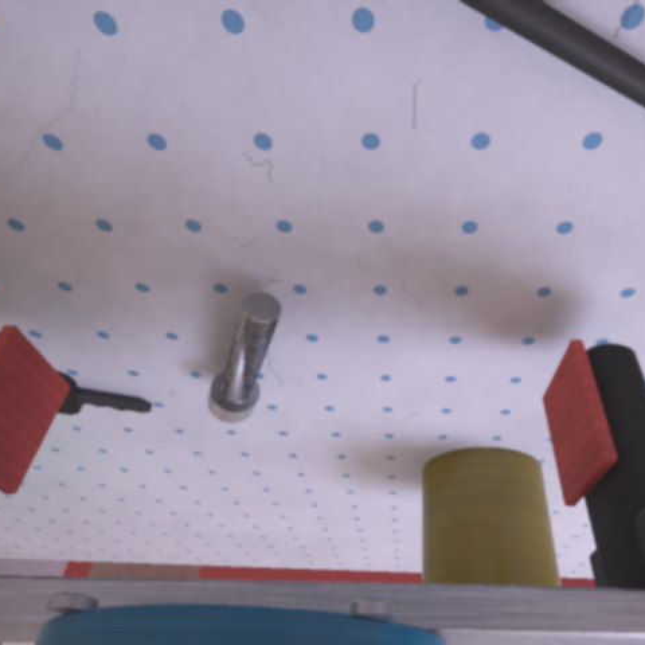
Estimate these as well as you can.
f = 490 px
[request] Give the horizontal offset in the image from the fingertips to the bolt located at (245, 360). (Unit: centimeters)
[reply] 1.4 to the left
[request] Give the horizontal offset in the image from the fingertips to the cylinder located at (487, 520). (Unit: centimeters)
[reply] 4.7 to the right
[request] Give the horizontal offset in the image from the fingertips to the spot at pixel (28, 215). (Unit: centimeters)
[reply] 4.9 to the left
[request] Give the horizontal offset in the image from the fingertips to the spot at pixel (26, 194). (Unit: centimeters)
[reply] 4.6 to the left
